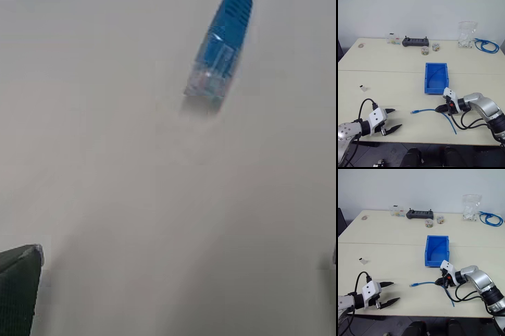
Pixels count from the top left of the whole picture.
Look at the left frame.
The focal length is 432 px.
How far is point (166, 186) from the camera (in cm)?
13.1
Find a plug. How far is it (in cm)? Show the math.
Pixel: (218, 55)
Edges: (204, 38), (241, 50)
Size in pixels = sqrt((241 - 204)^2 + (50 - 38)^2) = 39 px
Real size ≈ 1.2 cm
Depth = focal length * real size / size in pixels = 432 * 1.2 / 39 = 13.3 cm
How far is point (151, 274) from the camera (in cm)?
11.9
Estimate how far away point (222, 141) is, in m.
0.136
